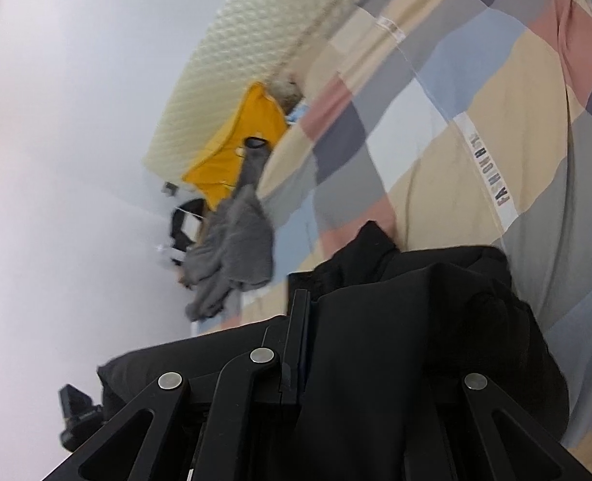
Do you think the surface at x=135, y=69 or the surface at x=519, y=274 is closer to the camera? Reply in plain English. When the surface at x=135, y=69 and the surface at x=519, y=274 are compared by distance to the camera, the closer is the surface at x=519, y=274.
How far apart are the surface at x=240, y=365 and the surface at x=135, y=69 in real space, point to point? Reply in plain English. The surface at x=135, y=69 lies at a distance from the surface at x=240, y=365 of about 59.9 in.
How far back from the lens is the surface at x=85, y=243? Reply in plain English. In this image, the depth of the surface at x=85, y=243 is roughly 58.5 in.
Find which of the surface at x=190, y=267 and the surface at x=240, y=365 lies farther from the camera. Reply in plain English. Comparing the surface at x=190, y=267 with the surface at x=240, y=365, the object at greater depth is the surface at x=190, y=267.
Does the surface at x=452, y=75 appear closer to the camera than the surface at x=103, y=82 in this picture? yep
